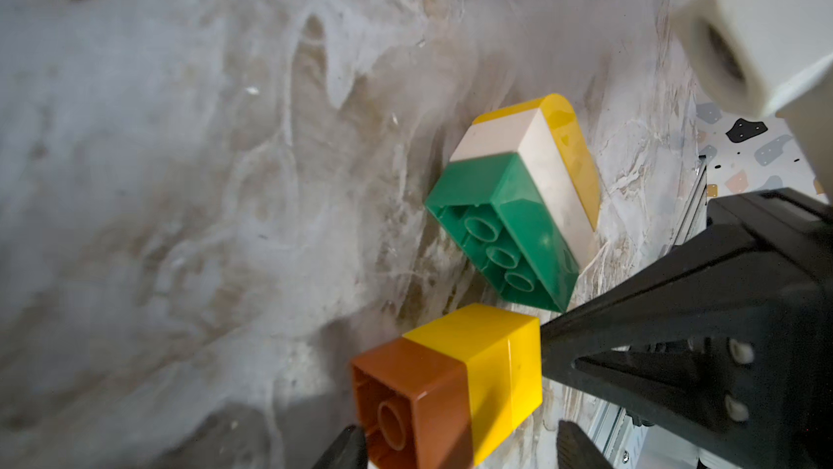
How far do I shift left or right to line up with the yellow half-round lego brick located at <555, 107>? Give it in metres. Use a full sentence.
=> The off-center distance of the yellow half-round lego brick located at <555, 107> from the gripper centerline is 0.03 metres to the right.
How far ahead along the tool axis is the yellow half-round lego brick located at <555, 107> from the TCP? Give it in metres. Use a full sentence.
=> Ignoring sideways offset, the yellow half-round lego brick located at <555, 107> is ahead of the fingertips along the gripper's axis by 0.07 metres.
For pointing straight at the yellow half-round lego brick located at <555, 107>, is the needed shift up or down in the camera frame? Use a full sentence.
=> In the camera picture, the vertical way to aim at the yellow half-round lego brick located at <555, 107> is up.
